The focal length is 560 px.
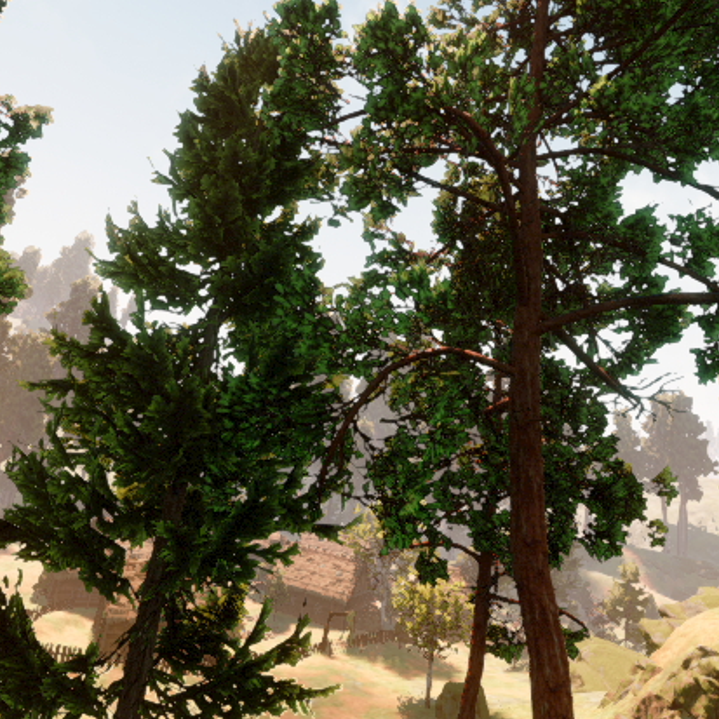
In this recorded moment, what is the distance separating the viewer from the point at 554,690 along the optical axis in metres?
11.9

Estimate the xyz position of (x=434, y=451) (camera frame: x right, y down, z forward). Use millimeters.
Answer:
(1506, 1804, 11886)

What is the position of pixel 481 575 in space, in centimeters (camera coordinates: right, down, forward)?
(471, 824, 2348)

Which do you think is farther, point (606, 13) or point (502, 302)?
point (502, 302)

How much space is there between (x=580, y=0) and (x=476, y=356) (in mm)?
11281

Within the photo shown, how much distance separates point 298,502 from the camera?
17.0 m

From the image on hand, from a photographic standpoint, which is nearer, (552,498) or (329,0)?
(329,0)

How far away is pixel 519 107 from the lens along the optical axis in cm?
1335

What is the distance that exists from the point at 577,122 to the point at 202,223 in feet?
35.0

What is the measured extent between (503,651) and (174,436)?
58.8 ft

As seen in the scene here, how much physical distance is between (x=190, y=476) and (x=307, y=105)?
10811 mm

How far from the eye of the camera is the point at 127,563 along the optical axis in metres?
62.0

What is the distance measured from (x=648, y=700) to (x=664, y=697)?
5.70 feet

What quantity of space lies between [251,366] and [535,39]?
45.6 ft

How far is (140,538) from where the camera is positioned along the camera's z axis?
1548cm

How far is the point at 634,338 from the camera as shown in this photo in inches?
757

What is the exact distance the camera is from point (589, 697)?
49779mm

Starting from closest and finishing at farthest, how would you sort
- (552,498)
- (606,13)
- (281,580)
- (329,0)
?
(329,0) < (606,13) < (552,498) < (281,580)

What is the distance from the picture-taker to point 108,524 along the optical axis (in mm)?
14642

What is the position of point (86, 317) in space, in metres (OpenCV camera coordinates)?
(-7.17, -1.14, 14.25)

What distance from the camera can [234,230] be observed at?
1665 cm

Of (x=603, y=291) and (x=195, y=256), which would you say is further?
(x=603, y=291)

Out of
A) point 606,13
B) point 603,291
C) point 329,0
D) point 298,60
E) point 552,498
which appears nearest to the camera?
point 329,0
